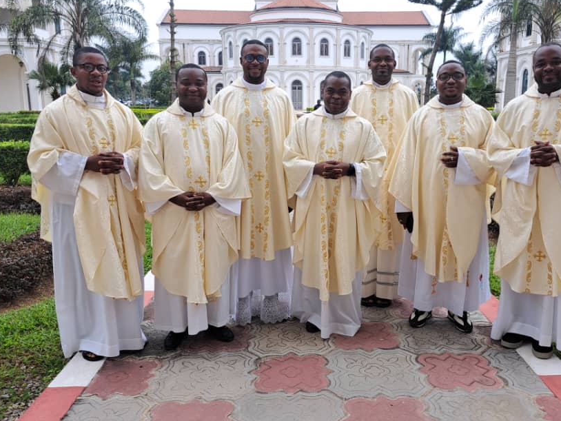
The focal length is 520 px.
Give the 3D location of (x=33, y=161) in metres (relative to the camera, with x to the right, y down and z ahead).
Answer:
(-1.68, -0.33, 3.64)

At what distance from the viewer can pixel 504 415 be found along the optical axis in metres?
3.12

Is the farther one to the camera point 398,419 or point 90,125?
point 90,125

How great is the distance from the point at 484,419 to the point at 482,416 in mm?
28

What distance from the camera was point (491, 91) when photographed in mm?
29806

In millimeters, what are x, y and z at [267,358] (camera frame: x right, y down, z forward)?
(-97, 1103, 3912)

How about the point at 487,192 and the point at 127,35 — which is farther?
the point at 127,35

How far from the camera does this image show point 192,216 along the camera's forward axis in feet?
12.7

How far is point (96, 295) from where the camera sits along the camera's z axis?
3897 mm

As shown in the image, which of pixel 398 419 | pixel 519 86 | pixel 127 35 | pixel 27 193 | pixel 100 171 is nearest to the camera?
pixel 398 419

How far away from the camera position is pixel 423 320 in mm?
4426

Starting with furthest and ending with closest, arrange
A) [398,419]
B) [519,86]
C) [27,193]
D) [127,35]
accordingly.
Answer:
[519,86] → [127,35] → [27,193] → [398,419]

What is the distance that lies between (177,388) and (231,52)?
163 ft

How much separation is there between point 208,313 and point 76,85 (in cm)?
198

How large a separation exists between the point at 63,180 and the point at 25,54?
36.4 metres

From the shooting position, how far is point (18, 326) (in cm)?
458

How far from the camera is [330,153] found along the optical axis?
410 centimetres

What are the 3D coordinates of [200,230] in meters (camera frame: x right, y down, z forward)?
(-0.59, 0.15, 3.89)

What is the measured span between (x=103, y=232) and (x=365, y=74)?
5041 cm

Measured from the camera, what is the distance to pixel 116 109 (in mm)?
3945

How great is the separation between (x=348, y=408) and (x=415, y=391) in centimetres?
50

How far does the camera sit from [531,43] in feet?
116
